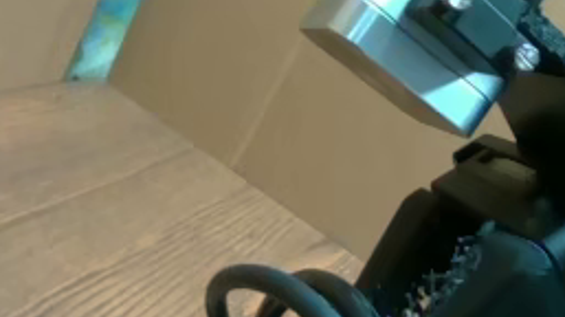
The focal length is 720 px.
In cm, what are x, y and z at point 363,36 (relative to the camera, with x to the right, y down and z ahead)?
(1.7, -2.4, 14.7)

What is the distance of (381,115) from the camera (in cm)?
87.9

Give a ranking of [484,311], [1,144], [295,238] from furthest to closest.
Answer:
[295,238], [1,144], [484,311]

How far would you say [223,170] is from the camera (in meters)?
0.966

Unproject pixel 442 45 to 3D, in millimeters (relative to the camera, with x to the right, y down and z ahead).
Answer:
(34, -24, 148)

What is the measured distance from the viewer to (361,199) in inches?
35.89

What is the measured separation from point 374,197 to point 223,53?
265mm

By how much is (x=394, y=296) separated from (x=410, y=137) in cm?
69.7

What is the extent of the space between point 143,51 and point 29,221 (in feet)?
1.205

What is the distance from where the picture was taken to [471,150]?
0.707 ft

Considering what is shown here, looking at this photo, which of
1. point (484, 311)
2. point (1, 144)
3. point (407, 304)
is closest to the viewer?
point (484, 311)

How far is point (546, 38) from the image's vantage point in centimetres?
14.8

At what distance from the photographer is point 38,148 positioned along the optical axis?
0.805m

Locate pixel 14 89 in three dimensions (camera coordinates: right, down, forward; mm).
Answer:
(-299, -76, 888)

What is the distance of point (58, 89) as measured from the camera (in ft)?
3.077

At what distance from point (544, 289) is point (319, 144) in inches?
30.71

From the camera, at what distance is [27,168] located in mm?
765

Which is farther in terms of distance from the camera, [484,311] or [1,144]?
[1,144]

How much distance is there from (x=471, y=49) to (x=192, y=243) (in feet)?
2.162

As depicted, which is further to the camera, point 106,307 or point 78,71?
point 78,71

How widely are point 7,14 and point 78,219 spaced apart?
0.237m

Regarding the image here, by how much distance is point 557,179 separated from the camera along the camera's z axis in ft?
0.546
